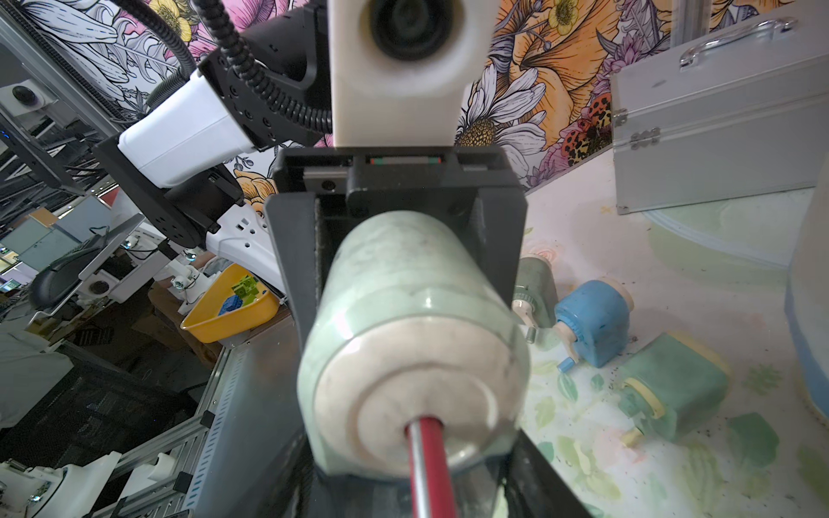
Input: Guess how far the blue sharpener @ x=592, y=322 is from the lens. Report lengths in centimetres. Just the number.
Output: 31.6
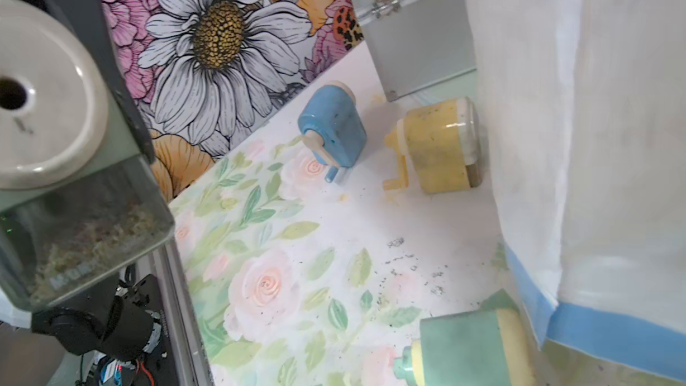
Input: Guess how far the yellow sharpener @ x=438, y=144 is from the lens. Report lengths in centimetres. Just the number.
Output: 36.4
